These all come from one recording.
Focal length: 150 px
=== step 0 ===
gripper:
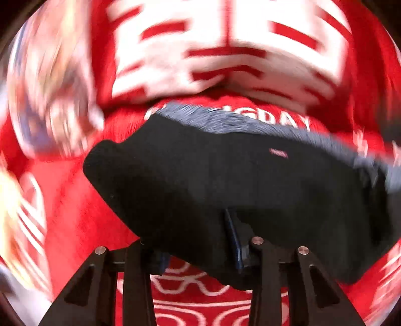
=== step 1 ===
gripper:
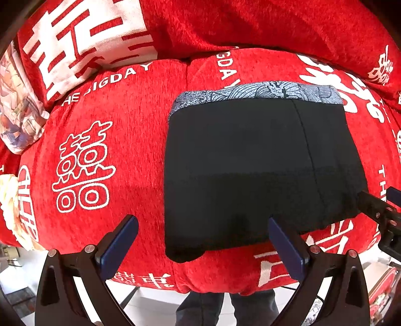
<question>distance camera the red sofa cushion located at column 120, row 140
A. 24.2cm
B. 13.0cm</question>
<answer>A</answer>
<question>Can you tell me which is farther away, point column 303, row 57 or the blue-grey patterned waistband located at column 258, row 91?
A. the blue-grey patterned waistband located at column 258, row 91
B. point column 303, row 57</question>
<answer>B</answer>
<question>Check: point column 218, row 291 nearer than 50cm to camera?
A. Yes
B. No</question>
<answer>A</answer>
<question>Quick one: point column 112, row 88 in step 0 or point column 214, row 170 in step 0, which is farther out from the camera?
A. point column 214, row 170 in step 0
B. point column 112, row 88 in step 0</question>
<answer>B</answer>
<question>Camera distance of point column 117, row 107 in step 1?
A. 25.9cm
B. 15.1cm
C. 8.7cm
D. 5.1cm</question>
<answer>A</answer>
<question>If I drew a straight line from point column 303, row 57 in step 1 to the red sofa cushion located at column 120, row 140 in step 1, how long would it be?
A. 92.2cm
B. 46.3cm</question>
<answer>B</answer>
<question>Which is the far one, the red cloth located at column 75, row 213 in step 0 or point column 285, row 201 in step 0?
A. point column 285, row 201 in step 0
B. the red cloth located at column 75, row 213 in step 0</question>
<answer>B</answer>
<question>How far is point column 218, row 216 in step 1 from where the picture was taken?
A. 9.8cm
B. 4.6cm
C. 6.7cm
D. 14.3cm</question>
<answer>D</answer>
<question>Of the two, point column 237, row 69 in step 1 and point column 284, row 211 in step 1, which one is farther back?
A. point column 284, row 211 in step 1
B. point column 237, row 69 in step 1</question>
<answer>B</answer>
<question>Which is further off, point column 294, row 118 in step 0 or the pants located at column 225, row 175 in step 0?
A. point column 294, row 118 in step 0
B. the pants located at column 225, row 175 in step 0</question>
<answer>A</answer>
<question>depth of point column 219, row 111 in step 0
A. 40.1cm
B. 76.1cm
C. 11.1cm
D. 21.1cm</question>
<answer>D</answer>
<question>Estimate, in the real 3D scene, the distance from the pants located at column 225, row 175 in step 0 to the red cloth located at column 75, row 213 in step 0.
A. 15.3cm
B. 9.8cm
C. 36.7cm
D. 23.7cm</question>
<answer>D</answer>
